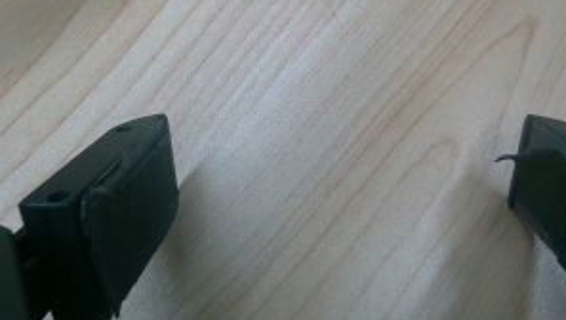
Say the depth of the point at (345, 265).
0.094m.
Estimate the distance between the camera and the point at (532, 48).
0.113m.
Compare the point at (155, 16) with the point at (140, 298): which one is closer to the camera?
The point at (140, 298).
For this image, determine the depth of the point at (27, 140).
0.112m.
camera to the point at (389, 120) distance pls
0.107m.
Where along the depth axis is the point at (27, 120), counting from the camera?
0.114m.
